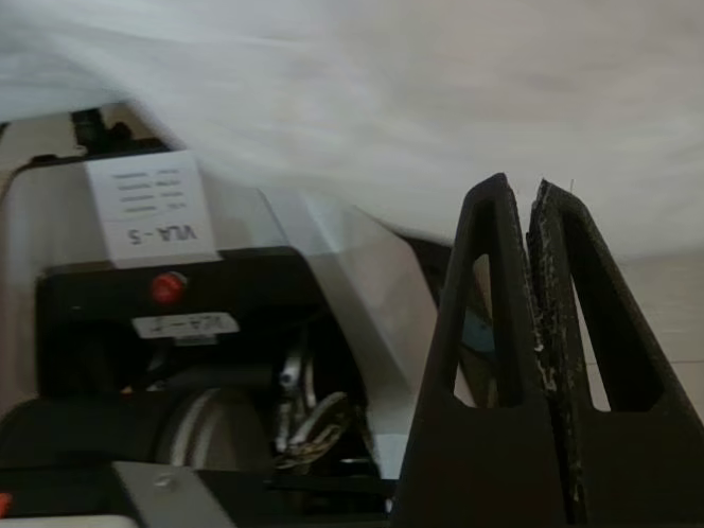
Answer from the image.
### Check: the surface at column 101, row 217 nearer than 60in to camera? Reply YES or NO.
YES

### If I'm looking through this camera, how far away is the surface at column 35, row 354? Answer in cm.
Roughly 74.8cm.

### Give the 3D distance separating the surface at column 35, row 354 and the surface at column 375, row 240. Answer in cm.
Around 37.4cm, point to point.

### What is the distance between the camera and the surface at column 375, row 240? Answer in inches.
Its depth is about 24.1in.

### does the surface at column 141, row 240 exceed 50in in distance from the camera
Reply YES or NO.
NO

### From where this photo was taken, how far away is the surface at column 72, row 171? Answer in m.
About 0.671m.

